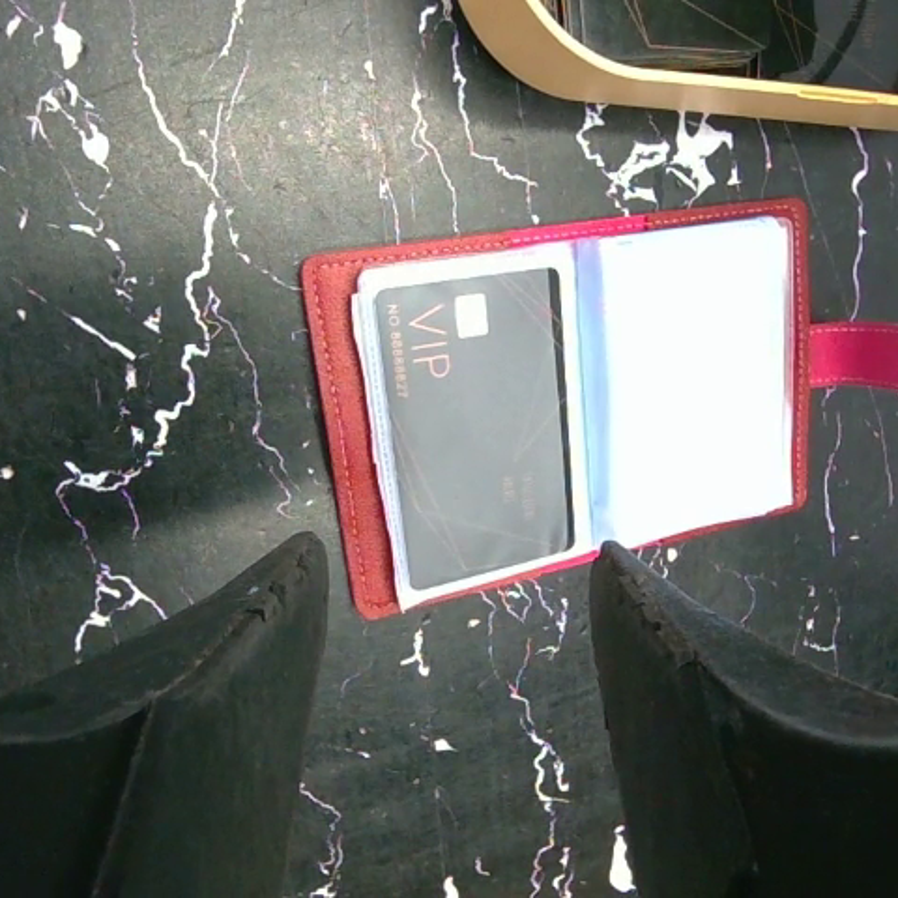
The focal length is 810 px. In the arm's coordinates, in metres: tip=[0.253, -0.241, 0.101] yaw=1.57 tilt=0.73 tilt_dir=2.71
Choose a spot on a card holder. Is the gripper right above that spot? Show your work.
Card holder: at (633, 363)
Spot straight below the gripper: (358, 460)
Gap right in the picture ≈ 0.082 m
Gap up in the picture ≈ 0.024 m
Picture right, in the arm's axes = (cos(yaw), sin(yaw)) = (cos(1.57), sin(1.57)) = (0.001, 1.000)
Picture up, in the arm's axes = (-sin(yaw), cos(yaw)) = (-1.000, 0.001)
Move = gap right · picture right + gap up · picture up = 0.082 · (0.001, 1.000) + 0.024 · (-1.000, 0.001) = (-0.024, 0.082) m
Goal = tip + move = (0.253, -0.241) + (-0.024, 0.082) = (0.229, -0.159) m
Distance to move = √((-0.024)² + 0.082²) = 0.085 m
Lined up (within 0.02 m)? 0.085 ≥ 0.02, so no
